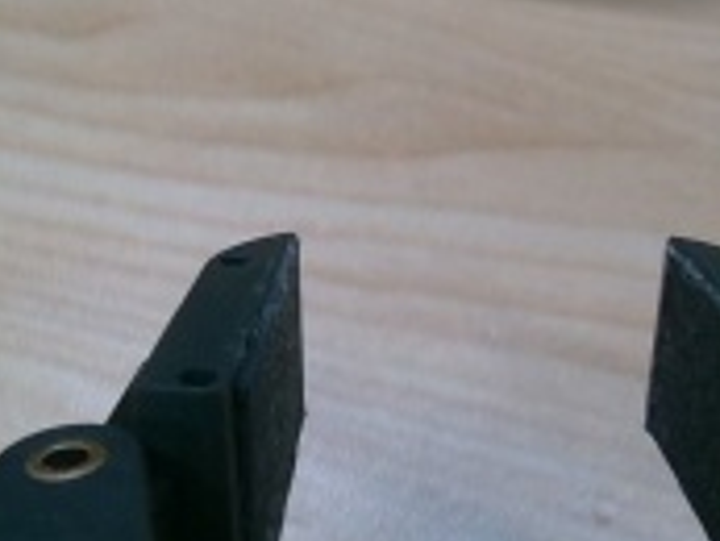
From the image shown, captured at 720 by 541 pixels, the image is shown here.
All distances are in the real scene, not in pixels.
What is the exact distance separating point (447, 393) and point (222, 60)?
3.61 inches

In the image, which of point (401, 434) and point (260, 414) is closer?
point (260, 414)

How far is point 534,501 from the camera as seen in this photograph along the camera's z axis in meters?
0.13

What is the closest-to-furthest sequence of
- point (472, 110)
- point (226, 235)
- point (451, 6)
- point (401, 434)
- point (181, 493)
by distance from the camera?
1. point (181, 493)
2. point (401, 434)
3. point (226, 235)
4. point (472, 110)
5. point (451, 6)

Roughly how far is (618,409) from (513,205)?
0.145ft

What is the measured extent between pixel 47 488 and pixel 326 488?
0.07 m

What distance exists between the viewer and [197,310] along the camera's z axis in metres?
0.09

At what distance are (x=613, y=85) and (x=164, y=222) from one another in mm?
95

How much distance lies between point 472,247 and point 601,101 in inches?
1.94

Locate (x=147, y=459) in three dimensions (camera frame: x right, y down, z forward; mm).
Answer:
(-17, 15, 73)

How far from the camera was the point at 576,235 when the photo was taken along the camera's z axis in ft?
0.52

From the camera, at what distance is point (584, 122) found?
0.18 meters

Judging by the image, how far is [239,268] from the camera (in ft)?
0.31

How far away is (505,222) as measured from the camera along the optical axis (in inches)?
6.32

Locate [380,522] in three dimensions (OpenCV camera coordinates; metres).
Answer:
(0.003, 0.035, 0.124)

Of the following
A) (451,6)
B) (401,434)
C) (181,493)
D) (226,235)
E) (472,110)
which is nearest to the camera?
(181,493)

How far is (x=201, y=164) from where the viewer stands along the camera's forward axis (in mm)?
170

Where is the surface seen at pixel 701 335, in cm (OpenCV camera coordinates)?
(3.4, 0.6, 8.7)

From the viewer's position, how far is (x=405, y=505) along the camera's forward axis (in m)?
0.13

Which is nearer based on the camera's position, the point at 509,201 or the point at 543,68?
the point at 509,201

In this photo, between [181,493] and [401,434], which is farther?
[401,434]

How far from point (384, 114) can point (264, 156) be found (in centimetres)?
2.6

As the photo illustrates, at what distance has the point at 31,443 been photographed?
0.07 metres
